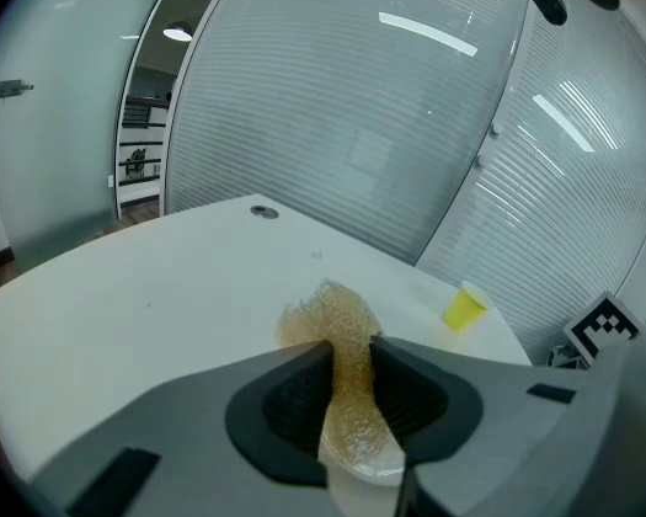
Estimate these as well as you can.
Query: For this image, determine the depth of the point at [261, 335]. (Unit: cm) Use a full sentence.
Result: The distance from the camera to the point at [261, 335] comes out to 18.9 cm.
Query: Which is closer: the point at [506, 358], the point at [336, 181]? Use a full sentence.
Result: In the depth comparison of the point at [506, 358] and the point at [336, 181], the closer one is the point at [506, 358].
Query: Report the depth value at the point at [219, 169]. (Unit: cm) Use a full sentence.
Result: Looking through the camera, the point at [219, 169] is about 59.2 cm away.
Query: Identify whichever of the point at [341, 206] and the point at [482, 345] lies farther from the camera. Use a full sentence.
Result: Given the point at [341, 206] and the point at [482, 345], the farther one from the lens is the point at [341, 206].
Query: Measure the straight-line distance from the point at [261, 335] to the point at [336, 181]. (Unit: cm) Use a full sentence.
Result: Taking depth into account, the point at [261, 335] and the point at [336, 181] are 43.9 cm apart.
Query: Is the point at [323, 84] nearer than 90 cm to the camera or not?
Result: yes
